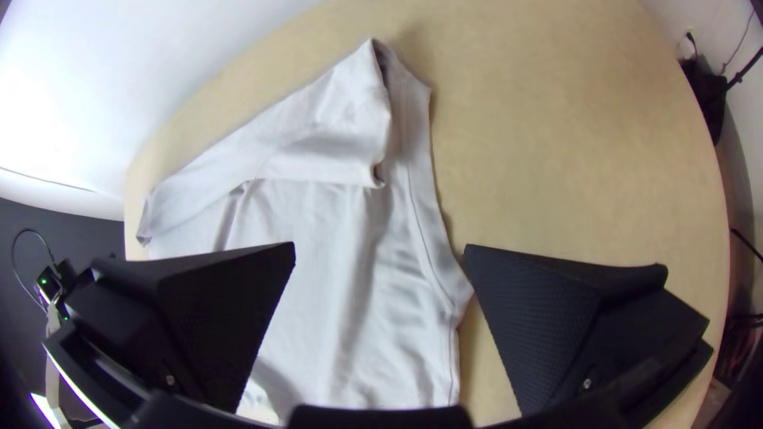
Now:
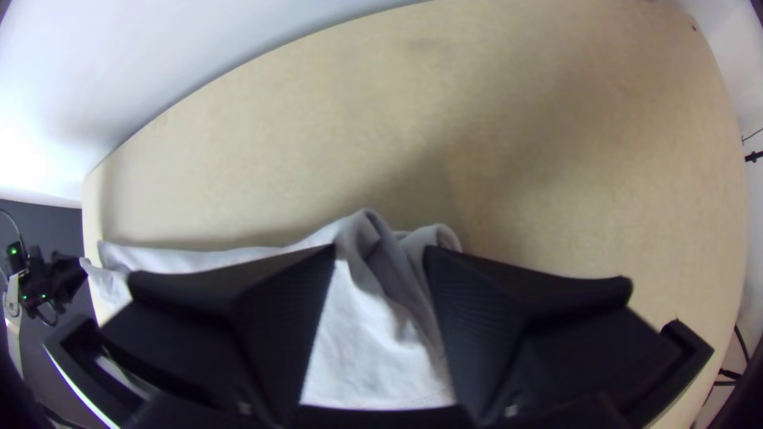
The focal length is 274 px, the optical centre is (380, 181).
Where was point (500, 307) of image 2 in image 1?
on the gripper
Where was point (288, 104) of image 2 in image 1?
[309, 33]
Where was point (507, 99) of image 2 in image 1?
[417, 0]
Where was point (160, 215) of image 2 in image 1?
[216, 129]
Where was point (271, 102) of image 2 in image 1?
[300, 36]
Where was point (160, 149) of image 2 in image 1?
[218, 90]
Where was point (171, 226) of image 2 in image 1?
[226, 129]
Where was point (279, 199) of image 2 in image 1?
[305, 75]
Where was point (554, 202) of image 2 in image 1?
[449, 31]
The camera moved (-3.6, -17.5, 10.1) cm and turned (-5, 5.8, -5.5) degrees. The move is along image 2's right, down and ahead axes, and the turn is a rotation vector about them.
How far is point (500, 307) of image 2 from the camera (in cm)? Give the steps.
Same point in image 1: it moves with the camera, so can't triangulate
Estimated depth ≈ 5.2 cm
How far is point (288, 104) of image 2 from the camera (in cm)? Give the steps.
Same point in image 1: (309, 33)
Lens distortion: too large to triangulate
Estimated depth ≈ 18.5 cm
